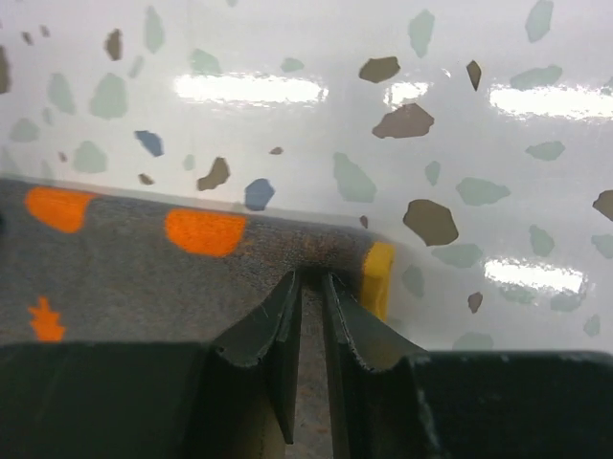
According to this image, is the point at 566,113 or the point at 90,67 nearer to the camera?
the point at 566,113

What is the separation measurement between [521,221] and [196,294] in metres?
0.139

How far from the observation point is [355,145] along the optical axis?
5.60 inches

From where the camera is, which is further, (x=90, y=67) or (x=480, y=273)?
(x=90, y=67)

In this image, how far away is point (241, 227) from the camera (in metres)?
0.158

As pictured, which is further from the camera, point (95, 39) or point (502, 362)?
point (95, 39)

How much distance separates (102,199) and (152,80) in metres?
0.062

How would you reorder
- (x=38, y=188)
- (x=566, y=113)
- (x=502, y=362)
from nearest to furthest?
(x=502, y=362) → (x=566, y=113) → (x=38, y=188)

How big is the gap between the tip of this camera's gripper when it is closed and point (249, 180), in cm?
5.0

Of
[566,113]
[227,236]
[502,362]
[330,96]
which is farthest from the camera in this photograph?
[227,236]

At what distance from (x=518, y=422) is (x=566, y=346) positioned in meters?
0.137

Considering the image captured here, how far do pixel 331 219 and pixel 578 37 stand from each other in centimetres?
9.9

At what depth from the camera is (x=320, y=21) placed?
0.438ft

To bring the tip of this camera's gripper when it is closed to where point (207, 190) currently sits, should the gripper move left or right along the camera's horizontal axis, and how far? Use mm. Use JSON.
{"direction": "left", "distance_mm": 46}

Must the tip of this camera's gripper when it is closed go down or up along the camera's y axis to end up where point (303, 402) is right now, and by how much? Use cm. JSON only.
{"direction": "down", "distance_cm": 6.1}

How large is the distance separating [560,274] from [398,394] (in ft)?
0.407

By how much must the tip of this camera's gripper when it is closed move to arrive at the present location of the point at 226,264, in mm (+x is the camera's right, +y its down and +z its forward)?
(-37, -5, 15)

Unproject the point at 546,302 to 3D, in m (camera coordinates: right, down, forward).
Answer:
(0.085, 0.025, 0.137)

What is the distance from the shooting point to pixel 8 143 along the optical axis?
0.196 metres

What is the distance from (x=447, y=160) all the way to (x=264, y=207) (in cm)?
7.5

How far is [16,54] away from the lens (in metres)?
0.178

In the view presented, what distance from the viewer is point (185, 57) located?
153 mm

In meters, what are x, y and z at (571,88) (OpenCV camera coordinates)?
(0.081, -0.046, 0.117)

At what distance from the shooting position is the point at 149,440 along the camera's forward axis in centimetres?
2.9

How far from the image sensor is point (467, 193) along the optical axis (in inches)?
5.32

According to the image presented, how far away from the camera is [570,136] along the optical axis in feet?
0.395

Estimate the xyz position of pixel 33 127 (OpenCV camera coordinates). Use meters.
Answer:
(-0.142, -0.054, 0.187)
